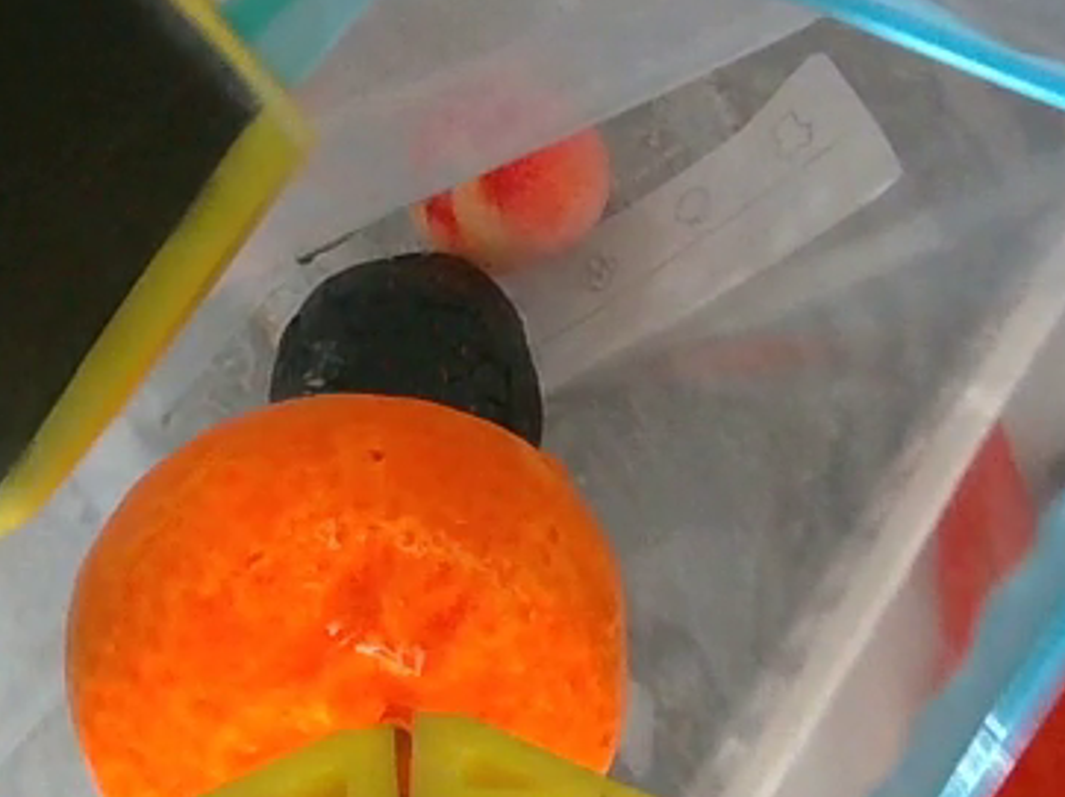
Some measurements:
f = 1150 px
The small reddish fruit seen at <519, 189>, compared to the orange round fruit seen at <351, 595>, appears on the right side in the image.
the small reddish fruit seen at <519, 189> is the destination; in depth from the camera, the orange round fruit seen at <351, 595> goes farther
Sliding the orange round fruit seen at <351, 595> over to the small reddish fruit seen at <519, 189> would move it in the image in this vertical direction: up.
